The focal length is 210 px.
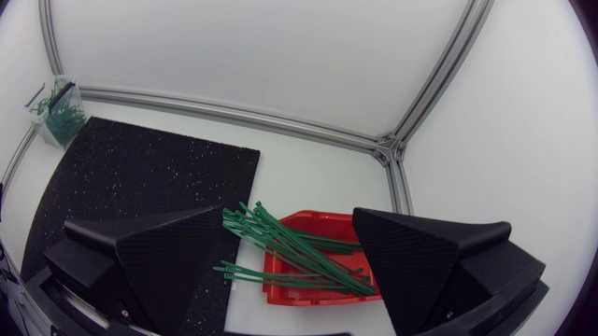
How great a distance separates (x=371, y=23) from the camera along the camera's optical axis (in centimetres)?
35.8

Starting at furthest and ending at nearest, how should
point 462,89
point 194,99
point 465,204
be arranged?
point 194,99 → point 462,89 → point 465,204

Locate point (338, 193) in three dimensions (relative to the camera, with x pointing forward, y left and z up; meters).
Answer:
(0.490, -0.114, -0.086)

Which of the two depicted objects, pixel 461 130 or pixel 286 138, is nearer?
pixel 461 130

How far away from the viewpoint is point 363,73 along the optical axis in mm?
453

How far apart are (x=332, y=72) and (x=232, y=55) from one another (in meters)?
0.243

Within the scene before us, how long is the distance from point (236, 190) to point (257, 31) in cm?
35.2

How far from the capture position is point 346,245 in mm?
385

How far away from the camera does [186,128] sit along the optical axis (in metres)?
0.523

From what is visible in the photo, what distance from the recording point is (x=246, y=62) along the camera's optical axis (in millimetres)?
470

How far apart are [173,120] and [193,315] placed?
48.8cm

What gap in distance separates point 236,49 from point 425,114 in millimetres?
493

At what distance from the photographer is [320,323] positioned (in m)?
0.301

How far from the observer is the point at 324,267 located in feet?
1.120

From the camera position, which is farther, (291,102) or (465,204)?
(291,102)

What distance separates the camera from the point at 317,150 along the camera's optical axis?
562mm

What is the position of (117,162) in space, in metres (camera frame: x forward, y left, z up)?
(0.398, 0.429, -0.013)

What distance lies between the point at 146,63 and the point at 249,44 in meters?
0.327

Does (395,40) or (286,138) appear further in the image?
(286,138)

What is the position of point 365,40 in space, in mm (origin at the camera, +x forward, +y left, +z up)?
(392, -164, 255)

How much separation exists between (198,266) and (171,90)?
23.78 inches

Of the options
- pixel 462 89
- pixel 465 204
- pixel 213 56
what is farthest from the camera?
pixel 213 56

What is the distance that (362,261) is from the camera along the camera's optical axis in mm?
384
